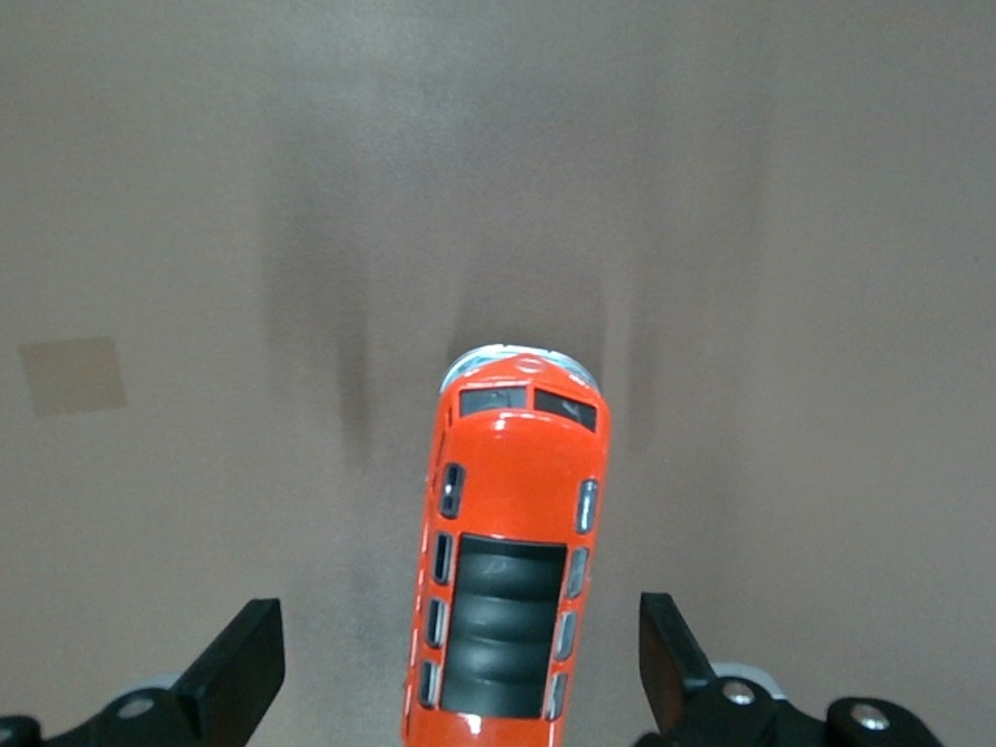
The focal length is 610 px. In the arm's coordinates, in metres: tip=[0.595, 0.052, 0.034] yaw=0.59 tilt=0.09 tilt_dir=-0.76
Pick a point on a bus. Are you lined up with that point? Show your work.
Bus: at (506, 567)
Spot straight below the gripper: (465, 608)
Offset right in the picture ≈ 0.012 m
Offset up in the picture ≈ 0.017 m
Picture right, in the arm's axes = (cos(yaw), sin(yaw)) = (cos(0.59), sin(0.59)) = (0.831, 0.556)
Picture up, in the arm's axes = (-sin(yaw), cos(yaw)) = (-0.556, 0.831)
Move = offset right × picture right + offset up × picture up = 0.012 × (0.831, 0.556) + 0.017 × (-0.556, 0.831) = (0.001, 0.021) m
Goal = tip + move = (0.595, 0.052) + (0.001, 0.021) = (0.596, 0.073) m
Length of the move = √(0.001² + 0.021²) = 0.021 m
Lined up (within 0.02 m)? 0.021 ≥ 0.02, so no
